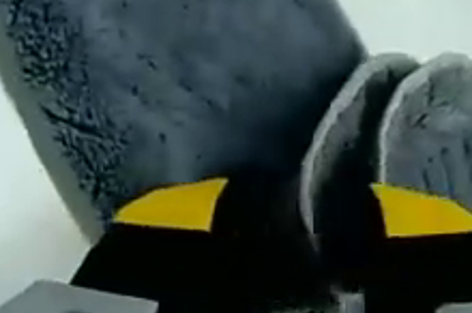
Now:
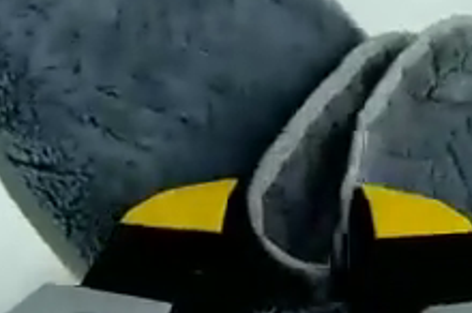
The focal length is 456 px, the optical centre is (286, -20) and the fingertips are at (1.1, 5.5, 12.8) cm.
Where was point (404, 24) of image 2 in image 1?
[404, 50]
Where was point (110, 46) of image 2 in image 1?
[154, 18]
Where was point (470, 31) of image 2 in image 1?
[464, 69]
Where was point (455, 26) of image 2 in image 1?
[453, 63]
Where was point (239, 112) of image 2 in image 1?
[256, 104]
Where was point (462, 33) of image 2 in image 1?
[457, 70]
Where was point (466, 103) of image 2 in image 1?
[447, 136]
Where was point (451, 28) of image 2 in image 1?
[449, 64]
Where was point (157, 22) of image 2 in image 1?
[196, 4]
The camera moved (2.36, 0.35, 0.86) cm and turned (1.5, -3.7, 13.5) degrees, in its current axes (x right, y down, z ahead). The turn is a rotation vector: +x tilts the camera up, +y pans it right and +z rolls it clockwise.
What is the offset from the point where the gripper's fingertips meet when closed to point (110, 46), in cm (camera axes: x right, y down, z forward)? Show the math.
Match in image 1: (154, 18)
Lens distortion: noticeable, but triangulation still works here
With the camera's turn undone = (154, 18) rotated by (-1.5, 3.7, -13.5) degrees = (198, 55)
Disparity in x = 198 − 110 = 88 px
Pixels from centre = 198 − 286 = -88 px
Depth = (focal length × move right − pixels from centre × move ahead) / disparity = (456 × 2.36 − (-88) × 0.86) / 88 = (1076.16 − (-75.68)) / 88 = 1151.84 / 88 = 13.1 cm
Right of the camera ≈ -5.4 cm
Down from the camera ≈ 2.0 cm
Offset = (right, down, depth) − fingertips = (-5.4, 2.0, 13.1) − (1.1, 5.5, 12.8) = (-6.5, -3.5, 0.3) cm
Between the fingers? no
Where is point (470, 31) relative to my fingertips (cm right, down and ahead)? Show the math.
Match in image 1: (464, 69)
Lens distortion: noticeable, but triangulation still works here
With the camera's turn undone = (464, 69) rotated by (-1.5, 3.7, -13.5) degrees = (518, 35)
Disparity in x = 518 − 470 = 48 px
Pixels from centre = 518 − 286 = 232 px
Depth = (focal length × move right − pixels from centre × move ahead) / disparity = (456 × 2.36 − 232 × 0.86) / 48 = (1076.16 − 199.52) / 48 = 876.64 / 48 = 18.3 cm
Right of the camera ≈ 7.9 cm
Down from the camera ≈ 2.1 cm
Offset = (right, down, depth) − fingertips = (7.9, 2.1, 18.3) − (1.1, 5.5, 12.8) = (6.8, -3.4, 5.5) cm
Between the fingers? no
